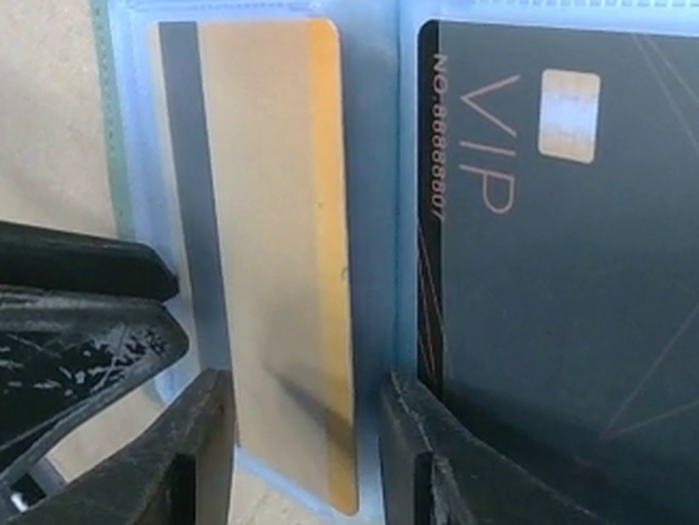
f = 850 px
Tell me the distance from the viewpoint to pixel column 332, row 87. In centimetres, please. Just the number. 12.8
Roughly how far is pixel column 422, row 218 from pixel column 257, row 388 in the actual scene (centimetres)? Just the number. 5.4
Depth-wise, pixel column 611, row 35 or pixel column 422, row 218: which comes first? pixel column 611, row 35
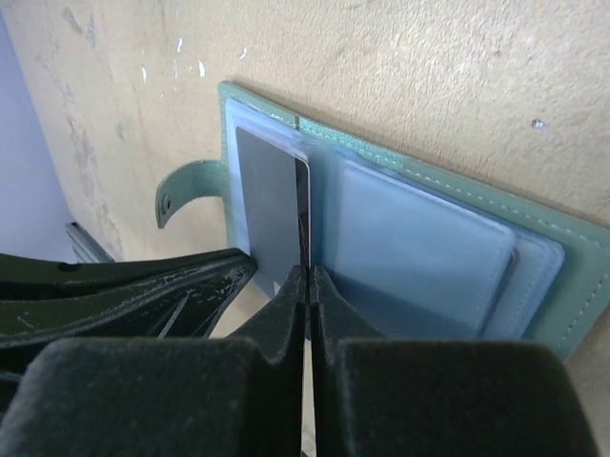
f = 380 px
Tell me the distance from the viewpoint to pixel column 341, row 237. In centimetres, please. Just the number. 13.7
Roughly how far is pixel column 341, row 237 from pixel column 47, row 274 in the actual scene (centimetres)? Just the number. 12.2
Depth-wise, pixel column 47, row 274 or pixel column 508, row 112: which comes first? pixel column 508, row 112
